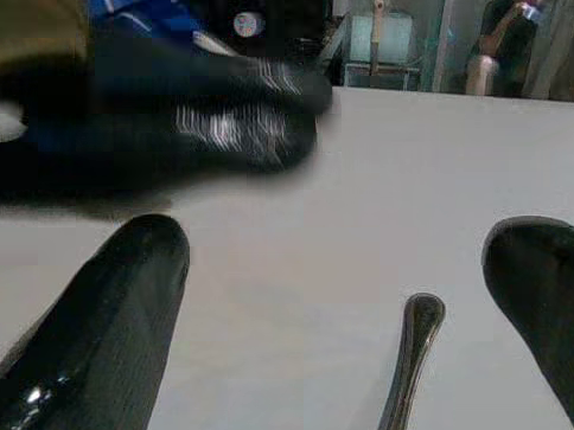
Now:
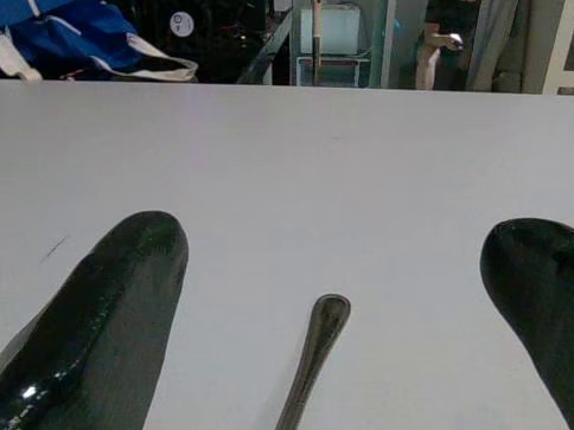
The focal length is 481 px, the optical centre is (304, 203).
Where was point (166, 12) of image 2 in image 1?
[231, 12]
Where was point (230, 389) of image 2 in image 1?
[330, 381]
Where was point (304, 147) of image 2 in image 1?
[376, 147]
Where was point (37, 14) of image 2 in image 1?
[111, 11]
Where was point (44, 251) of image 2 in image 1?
hidden
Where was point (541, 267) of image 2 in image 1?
on the gripper
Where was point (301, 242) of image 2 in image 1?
[386, 240]
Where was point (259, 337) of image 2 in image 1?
[353, 331]
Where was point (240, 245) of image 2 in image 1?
[323, 239]
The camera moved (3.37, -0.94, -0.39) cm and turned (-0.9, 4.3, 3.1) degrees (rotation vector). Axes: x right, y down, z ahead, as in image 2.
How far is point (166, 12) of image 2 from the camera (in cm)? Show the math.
Same point in image 1: (231, 12)
Lens distortion: small
Without the rotation = (231, 12) rotated by (0.9, -4.3, -3.1) degrees = (182, 6)
Shift in x = 182 - 166 = 16 px
Pixels from centre = 182 - 304 = -122 px
Depth = (focal length * move right - pixels from centre * move ahead) / shift = (481 * 3.37 - (-122) * (-0.39)) / 16 = (1620.97 - 47.58) / 16 = 1573.39 / 16 = 98.3 cm
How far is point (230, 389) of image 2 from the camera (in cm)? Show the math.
Same point in image 1: (330, 381)
Lens distortion: small
Without the rotation = (330, 381) rotated by (0.9, -4.3, -3.1) degrees = (303, 371)
Shift in x = 303 - 230 = 73 px
Pixels from centre = 303 - 304 = -1 px
Depth = (focal length * move right - pixels from centre * move ahead) / shift = (481 * 3.37 - (-1) * (-0.39)) / 73 = (1620.97 - 0.39) / 73 = 1620.58 / 73 = 22.2 cm
